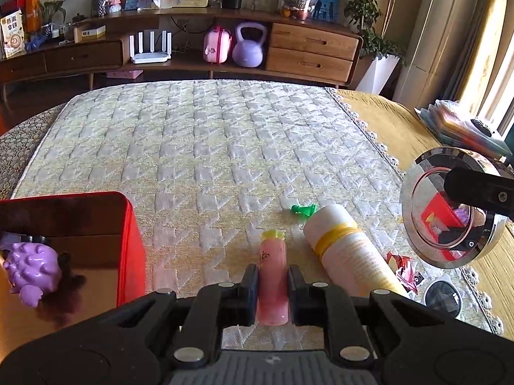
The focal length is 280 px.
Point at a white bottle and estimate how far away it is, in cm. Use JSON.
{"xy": [350, 250], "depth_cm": 21.3}
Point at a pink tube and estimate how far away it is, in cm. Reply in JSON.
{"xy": [273, 280], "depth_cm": 13.2}
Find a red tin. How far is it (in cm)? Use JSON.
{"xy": [127, 250], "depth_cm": 16.6}
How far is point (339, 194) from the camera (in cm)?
32.4
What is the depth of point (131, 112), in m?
0.382
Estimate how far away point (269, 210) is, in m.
0.289
